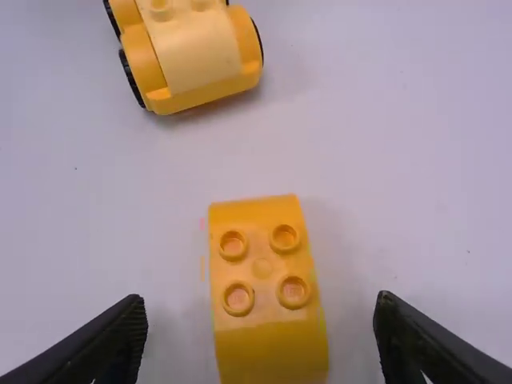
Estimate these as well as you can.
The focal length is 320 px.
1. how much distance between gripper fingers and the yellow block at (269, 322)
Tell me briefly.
The yellow block at (269, 322) sits 1.2 centimetres from the gripper's fingertips.
